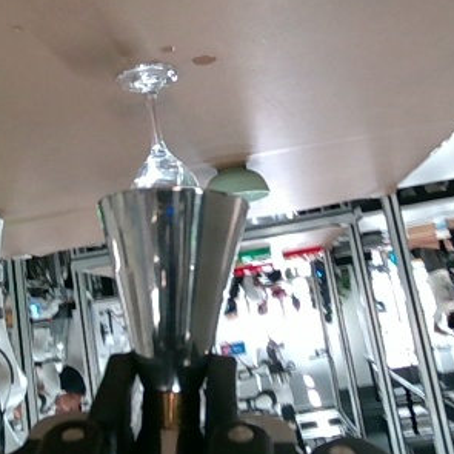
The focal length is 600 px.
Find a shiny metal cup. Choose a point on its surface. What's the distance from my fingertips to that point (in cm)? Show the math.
Where the fingertips would meet: pixel (170, 412), depth ≈ 16.4 cm
Shiny metal cup: pixel (174, 237), depth ≈ 14.2 cm
Forward = object depth - fingertip depth = 14.2 - 16.4 = -2.2 cm
Right of the fingertips ≈ 0.2 cm
Down from the fingertips ≈ -5.0 cm
Distance = √(forward² + right² + down²) = √((-2.2)² + 0.2² + (-5.0)²) = 5.5 cm
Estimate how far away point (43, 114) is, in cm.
71.7
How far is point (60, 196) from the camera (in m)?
1.163
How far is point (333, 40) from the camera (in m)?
0.646
